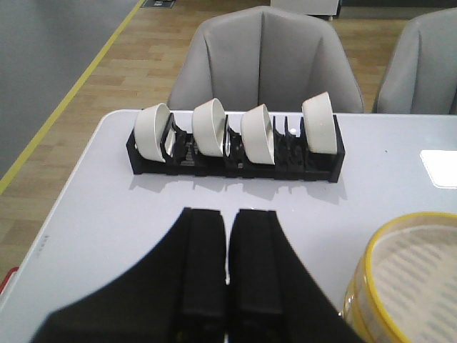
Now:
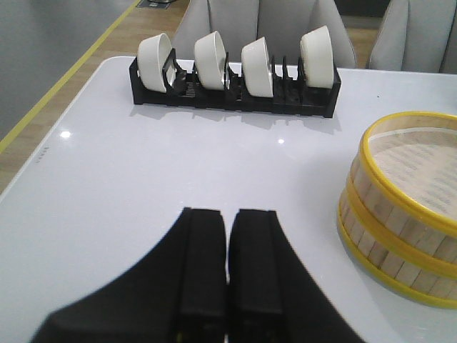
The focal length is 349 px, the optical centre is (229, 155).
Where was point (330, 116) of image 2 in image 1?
[336, 181]
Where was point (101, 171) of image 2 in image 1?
[100, 264]
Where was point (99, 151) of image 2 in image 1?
[98, 237]
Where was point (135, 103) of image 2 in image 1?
[134, 173]
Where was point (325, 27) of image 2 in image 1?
[325, 93]
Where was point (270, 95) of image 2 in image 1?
[272, 162]
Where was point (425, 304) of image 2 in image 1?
out of view
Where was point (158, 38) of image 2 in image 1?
[156, 109]
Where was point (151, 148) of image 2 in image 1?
[151, 231]
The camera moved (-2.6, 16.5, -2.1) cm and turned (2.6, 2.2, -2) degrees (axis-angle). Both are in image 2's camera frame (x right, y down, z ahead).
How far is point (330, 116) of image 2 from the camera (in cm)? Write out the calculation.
Same point in image 1: (336, 181)
Lens distortion: small
Without the rotation = (336, 181) rotated by (-2.6, -2.2, 2) degrees = (321, 200)
Shift in y = 200 - 116 = 84 px
Pixels from centre = 200 - 155 = 45 px
Depth = (focal length × move down - pixels from centre × move ahead) / shift = (349 × 16.5 - 45 × (-2.1)) / 84 = (5758.5 - (-94.5)) / 84 = 5853 / 84 = 69.7 cm
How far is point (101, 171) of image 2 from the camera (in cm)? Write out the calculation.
Same point in image 1: (100, 264)
Lens distortion: small
Without the rotation = (100, 264) rotated by (-2.6, -2.2, 2) degrees = (78, 279)
Shift in y = 279 - 171 = 108 px
Pixels from centre = 279 - 155 = 124 px
Depth = (focal length × move down - pixels from centre × move ahead) / shift = (349 × 16.5 - 124 × (-2.1)) / 108 = (5758.5 - (-260.4)) / 108 = 6018.9 / 108 = 55.7 cm
